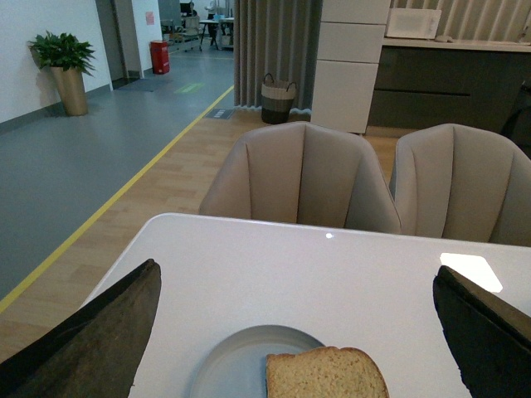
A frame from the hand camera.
how far in front of the tool tip is the plate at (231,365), along the approach
Answer in cm.
approximately 20.5cm
For the fingers to point straight at the bread, how much horizontal and vertical travel is needed in cm?
6.9cm right, then 32.1cm down
Does the plate appear on the left or right relative to the tool tip?
left
In the image seen by the wrist camera, must the arm shift upward or downward to aim at the plate?
down
Along the approach direction, how far is the bread past the fingertips in cm?
approximately 17.1cm
